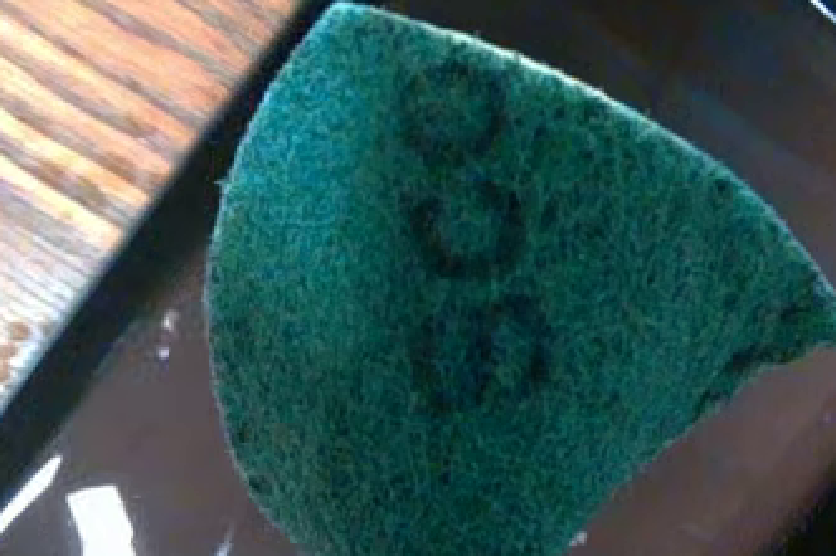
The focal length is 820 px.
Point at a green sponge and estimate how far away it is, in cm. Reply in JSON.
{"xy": [507, 283], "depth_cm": 6.5}
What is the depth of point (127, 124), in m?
0.20
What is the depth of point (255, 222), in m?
0.07
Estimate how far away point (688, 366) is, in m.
0.07
